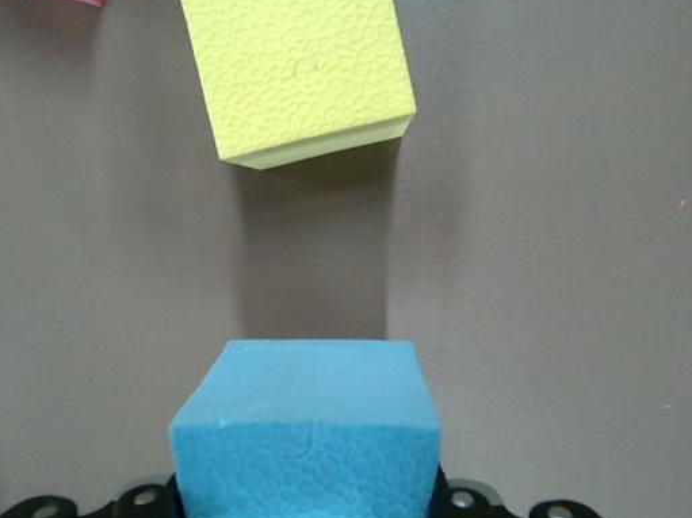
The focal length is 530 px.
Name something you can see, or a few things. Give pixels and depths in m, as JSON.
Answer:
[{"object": "light blue cube", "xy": [305, 463], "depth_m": 0.112}, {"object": "yellow cube", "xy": [294, 50], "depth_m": 0.154}]

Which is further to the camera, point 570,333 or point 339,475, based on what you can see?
point 570,333

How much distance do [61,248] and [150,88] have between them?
0.259 feet

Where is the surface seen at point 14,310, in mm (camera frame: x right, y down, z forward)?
(-147, 23, 231)

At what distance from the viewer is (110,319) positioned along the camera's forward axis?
0.754ft

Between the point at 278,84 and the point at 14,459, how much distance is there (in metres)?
0.214

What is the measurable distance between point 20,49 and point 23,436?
0.170m

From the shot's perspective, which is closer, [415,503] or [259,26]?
[415,503]

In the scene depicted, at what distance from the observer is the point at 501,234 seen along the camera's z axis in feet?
0.722

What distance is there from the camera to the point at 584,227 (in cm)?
21.9

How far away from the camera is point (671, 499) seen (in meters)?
0.232

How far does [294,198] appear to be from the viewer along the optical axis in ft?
0.725

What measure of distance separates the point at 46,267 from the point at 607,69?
0.249m

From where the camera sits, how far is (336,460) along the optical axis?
111 millimetres

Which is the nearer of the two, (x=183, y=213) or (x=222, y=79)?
(x=222, y=79)

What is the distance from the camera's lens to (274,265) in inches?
8.85

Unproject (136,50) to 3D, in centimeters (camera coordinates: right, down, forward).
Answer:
(-8.6, -8.5, 21.6)

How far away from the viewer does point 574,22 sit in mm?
209
